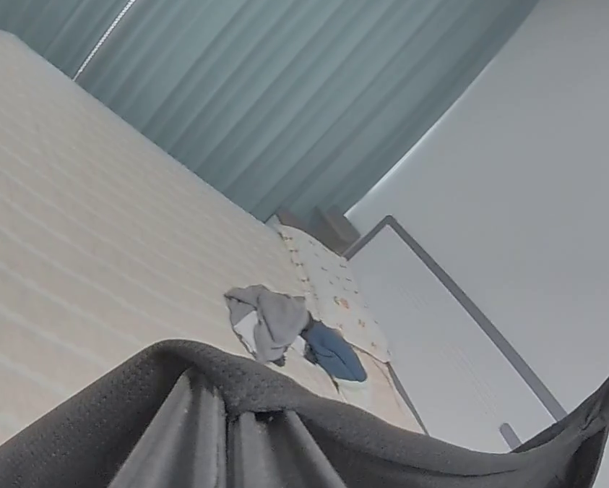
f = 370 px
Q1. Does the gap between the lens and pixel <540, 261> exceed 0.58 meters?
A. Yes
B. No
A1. A.

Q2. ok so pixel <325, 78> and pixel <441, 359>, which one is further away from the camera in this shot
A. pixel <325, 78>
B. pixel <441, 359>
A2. A.

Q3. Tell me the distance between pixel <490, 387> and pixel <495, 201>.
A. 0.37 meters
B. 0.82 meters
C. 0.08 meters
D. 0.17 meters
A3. B.

